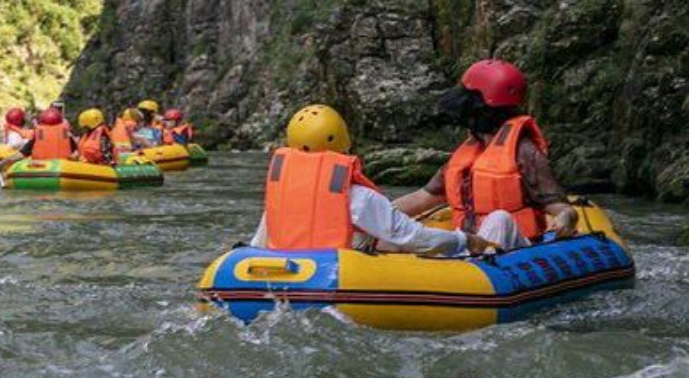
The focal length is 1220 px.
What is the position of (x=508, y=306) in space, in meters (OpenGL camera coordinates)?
(0.77, -0.55, -5.81)

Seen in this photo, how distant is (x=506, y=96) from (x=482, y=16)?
11554 mm

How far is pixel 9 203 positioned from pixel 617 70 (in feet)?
23.7

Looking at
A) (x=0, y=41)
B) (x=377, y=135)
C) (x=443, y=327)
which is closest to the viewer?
(x=443, y=327)

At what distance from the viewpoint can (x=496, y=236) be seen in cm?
635

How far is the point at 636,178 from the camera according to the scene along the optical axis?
13.6m

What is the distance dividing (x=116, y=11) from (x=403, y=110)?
1070 inches

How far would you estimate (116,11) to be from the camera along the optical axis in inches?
1712

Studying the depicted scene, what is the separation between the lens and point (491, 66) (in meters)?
6.61

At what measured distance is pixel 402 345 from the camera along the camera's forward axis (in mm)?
5270

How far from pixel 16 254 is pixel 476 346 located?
15.4 feet

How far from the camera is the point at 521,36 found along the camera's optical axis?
1679 cm

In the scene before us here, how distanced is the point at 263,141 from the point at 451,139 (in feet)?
45.0

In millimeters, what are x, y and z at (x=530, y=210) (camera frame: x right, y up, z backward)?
(1012, -117, -6727)

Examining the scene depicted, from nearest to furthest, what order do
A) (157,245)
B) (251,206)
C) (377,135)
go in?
(157,245) → (251,206) → (377,135)

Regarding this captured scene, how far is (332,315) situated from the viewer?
18.0 ft

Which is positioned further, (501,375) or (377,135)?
(377,135)

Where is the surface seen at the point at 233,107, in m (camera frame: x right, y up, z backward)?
(-3.14, 2.31, -34.46)

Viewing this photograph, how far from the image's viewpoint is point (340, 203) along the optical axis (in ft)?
18.9

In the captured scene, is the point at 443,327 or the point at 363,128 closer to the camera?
the point at 443,327

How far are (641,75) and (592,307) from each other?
24.8 ft

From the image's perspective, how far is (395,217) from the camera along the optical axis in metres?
5.85
